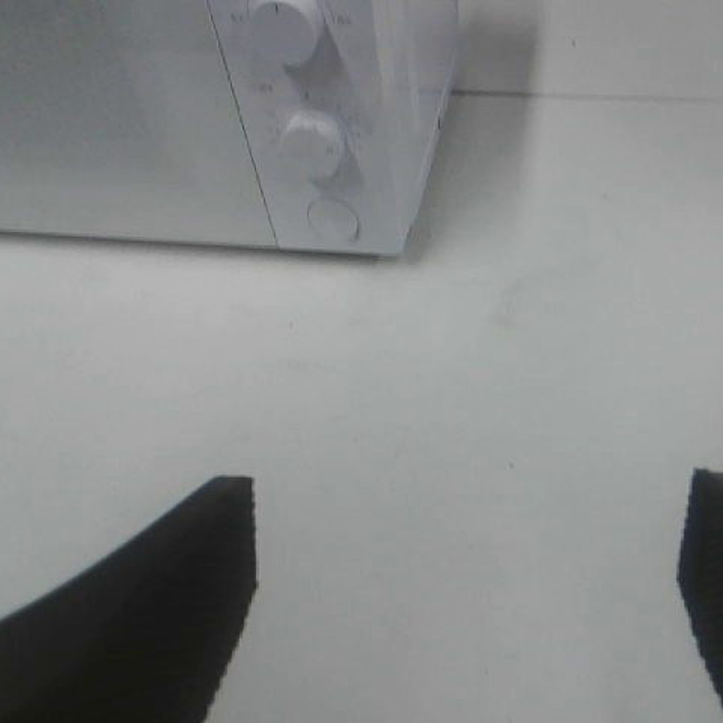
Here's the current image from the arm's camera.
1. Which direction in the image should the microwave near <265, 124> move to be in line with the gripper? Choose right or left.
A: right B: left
A
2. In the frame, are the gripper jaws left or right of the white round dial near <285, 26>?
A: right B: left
A
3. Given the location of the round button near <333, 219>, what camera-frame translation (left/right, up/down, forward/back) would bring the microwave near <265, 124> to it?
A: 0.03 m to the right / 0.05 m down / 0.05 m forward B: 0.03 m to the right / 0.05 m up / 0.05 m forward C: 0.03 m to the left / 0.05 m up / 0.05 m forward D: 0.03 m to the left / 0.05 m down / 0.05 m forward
A
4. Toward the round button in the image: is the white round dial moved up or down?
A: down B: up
A
